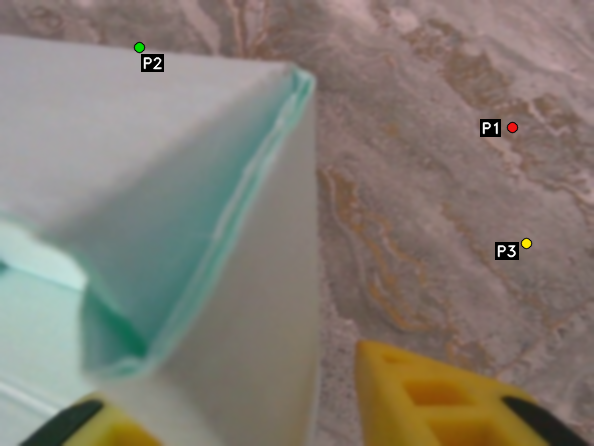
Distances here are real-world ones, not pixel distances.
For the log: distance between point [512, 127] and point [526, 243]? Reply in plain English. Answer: About 5.9 cm, straight-line.
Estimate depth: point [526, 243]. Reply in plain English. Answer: 17.0 cm or so.
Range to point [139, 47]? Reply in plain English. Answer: About 19.8 cm.
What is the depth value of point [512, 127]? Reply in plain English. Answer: About 18.1 cm from the camera.
